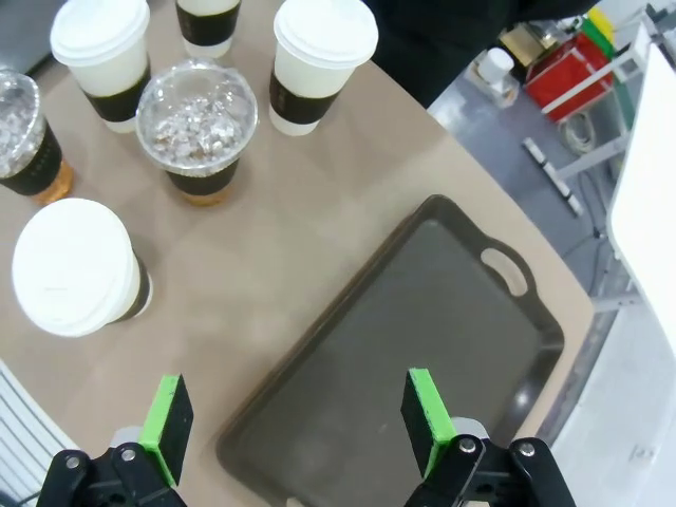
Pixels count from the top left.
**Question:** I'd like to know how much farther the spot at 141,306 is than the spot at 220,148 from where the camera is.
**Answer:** 64 mm farther.

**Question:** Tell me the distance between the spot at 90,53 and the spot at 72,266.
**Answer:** About 170 mm apart.

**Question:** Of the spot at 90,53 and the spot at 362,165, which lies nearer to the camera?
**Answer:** That's the spot at 90,53.

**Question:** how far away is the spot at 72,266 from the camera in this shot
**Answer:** The camera is 195 mm from the spot at 72,266.

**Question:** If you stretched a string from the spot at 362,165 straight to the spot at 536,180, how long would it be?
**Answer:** Around 1725 mm.

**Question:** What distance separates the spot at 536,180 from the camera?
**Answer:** The depth is 1807 mm.

